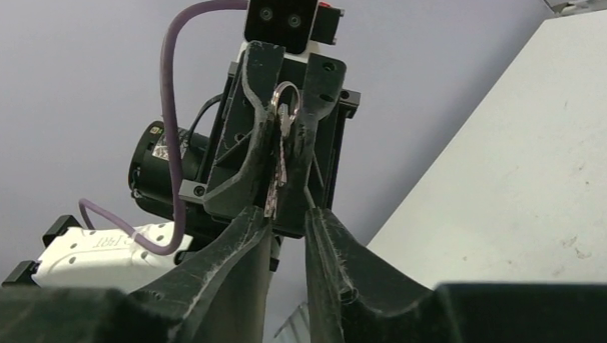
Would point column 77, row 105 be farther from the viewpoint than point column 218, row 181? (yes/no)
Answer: yes
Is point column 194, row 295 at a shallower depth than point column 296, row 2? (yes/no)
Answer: yes
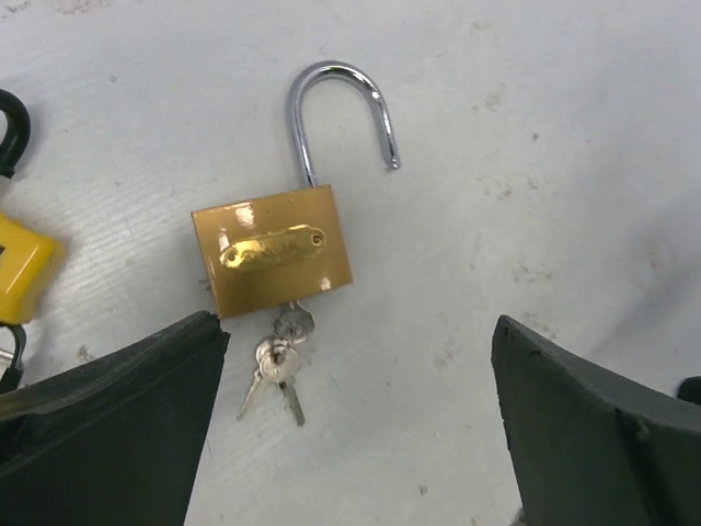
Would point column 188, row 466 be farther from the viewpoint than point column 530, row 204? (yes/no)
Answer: no
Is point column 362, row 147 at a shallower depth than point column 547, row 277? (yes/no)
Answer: yes
